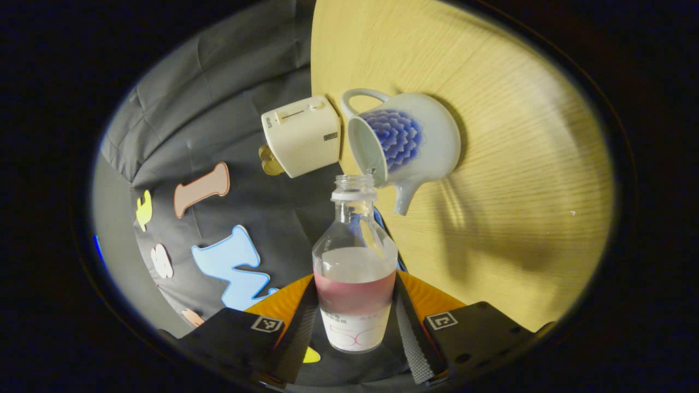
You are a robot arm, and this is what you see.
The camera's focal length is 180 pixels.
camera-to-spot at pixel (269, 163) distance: 40 cm
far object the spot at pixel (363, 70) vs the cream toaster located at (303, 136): The cream toaster located at (303, 136)
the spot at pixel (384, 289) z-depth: 11 cm
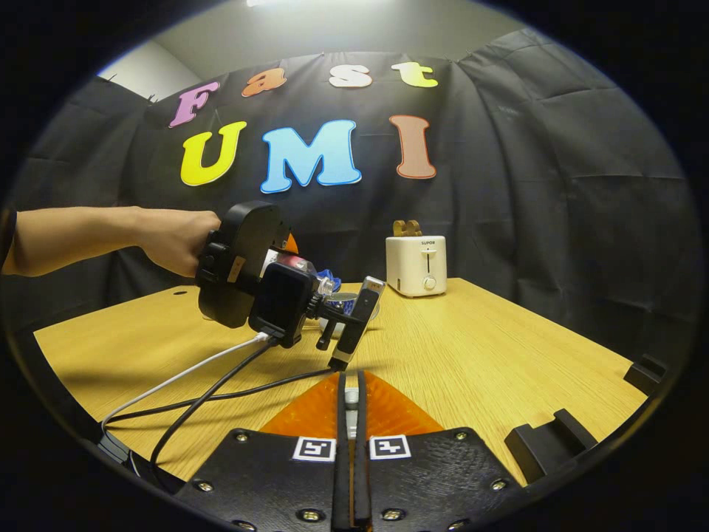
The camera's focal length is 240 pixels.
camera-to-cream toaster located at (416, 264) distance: 54 cm
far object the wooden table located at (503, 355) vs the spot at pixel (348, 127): The spot at pixel (348, 127)
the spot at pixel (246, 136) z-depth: 70 cm
